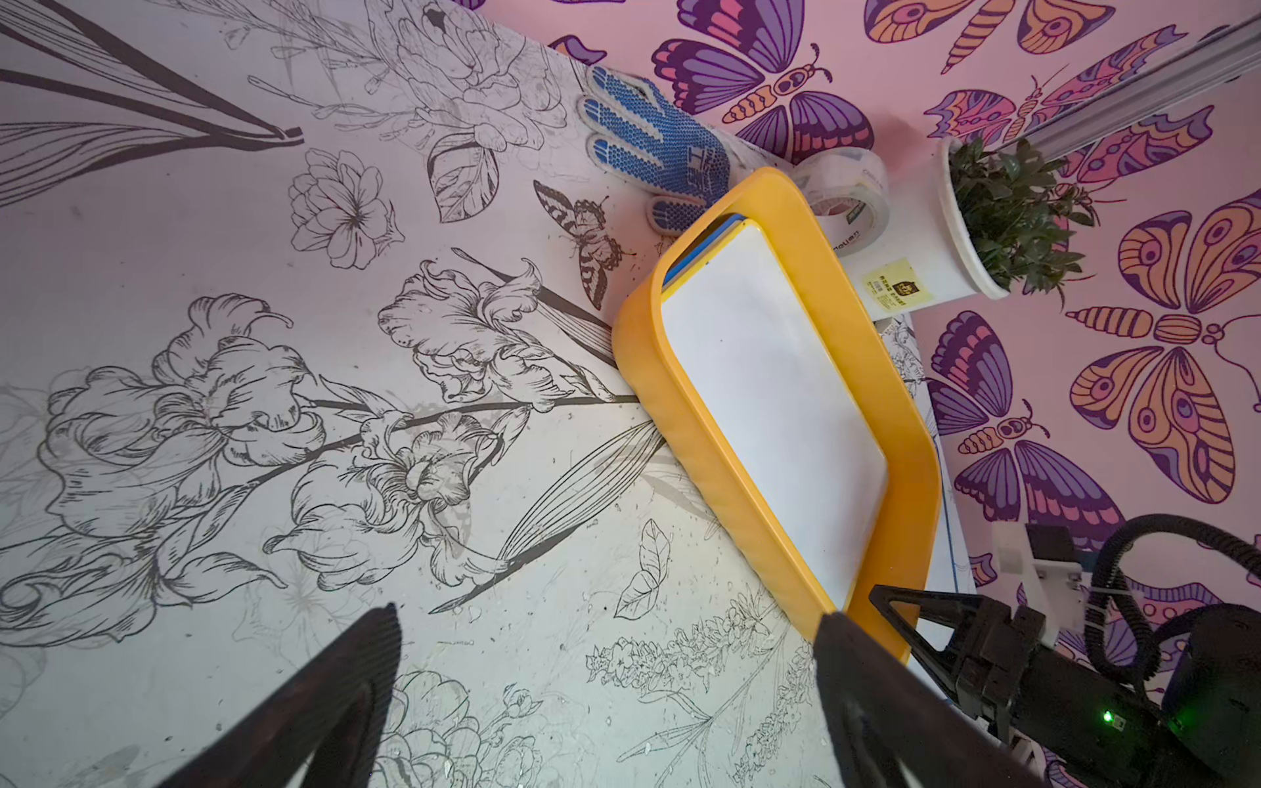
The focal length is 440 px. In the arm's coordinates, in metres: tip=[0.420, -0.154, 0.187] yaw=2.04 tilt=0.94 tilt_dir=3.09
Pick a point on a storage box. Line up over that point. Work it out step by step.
Storage box: at (682, 436)
Spot straight below the gripper: (422, 578)
Offset right in the picture ≈ 0.151 m
Offset up in the picture ≈ 0.081 m
Picture right, in the arm's axes = (cos(yaw), sin(yaw)) = (cos(2.04), sin(2.04)) = (-0.452, 0.892)
Picture up, in the arm's axes = (-sin(yaw), cos(yaw)) = (-0.892, -0.452)
Move = offset right × picture right + offset up × picture up = 0.151 × (-0.452, 0.892) + 0.081 × (-0.892, -0.452) = (-0.141, 0.098) m
Goal = tip + move = (0.420, -0.154) + (-0.141, 0.098) = (0.279, -0.056) m
Distance to move = √((-0.141)² + 0.098²) = 0.172 m
Lined up to begin with (within 0.02 m)? 0.172 ≥ 0.02, so no
